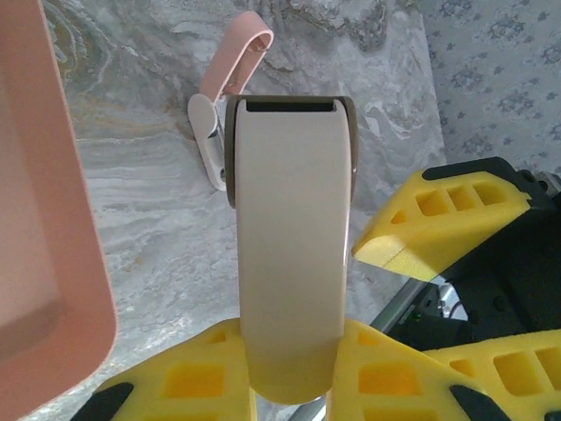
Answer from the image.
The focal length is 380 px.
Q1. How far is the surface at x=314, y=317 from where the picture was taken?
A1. Approx. 76 mm

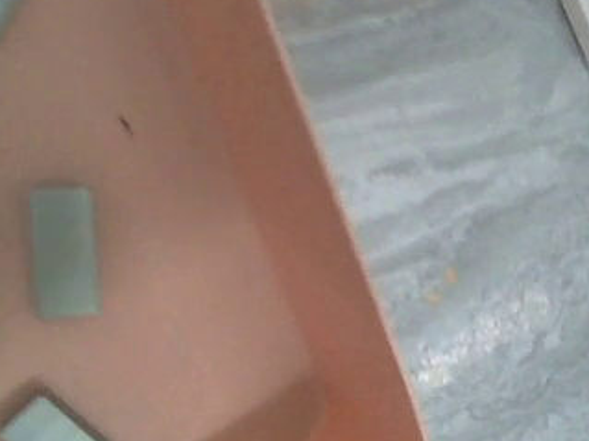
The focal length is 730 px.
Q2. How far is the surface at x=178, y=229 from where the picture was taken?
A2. Approx. 166 mm

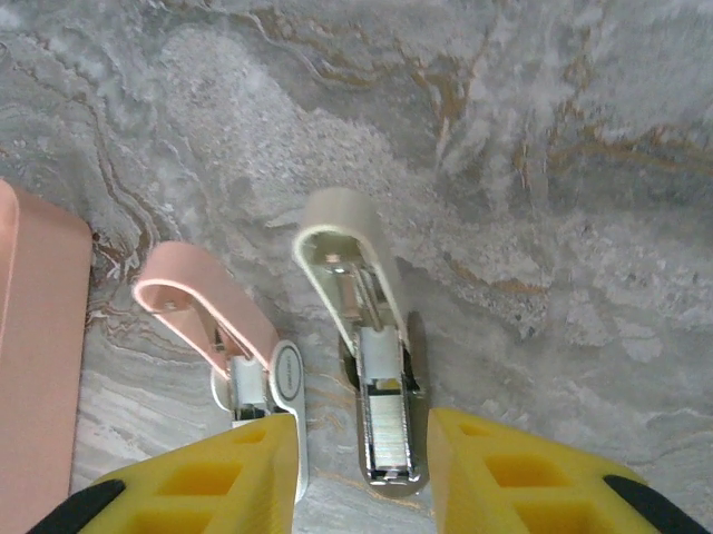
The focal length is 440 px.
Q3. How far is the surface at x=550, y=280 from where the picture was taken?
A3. Approx. 158 mm

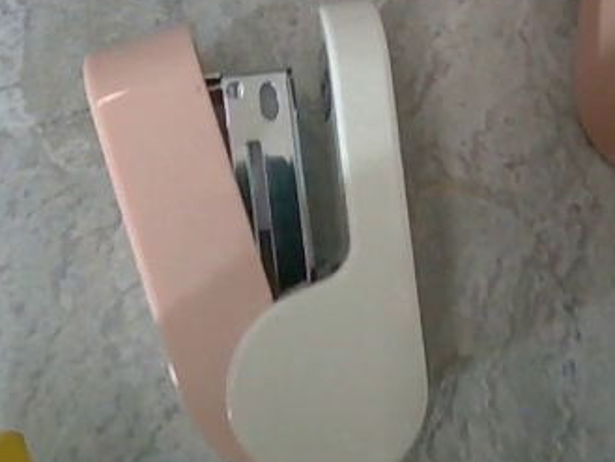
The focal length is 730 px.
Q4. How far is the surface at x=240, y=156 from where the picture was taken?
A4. Approx. 102 mm

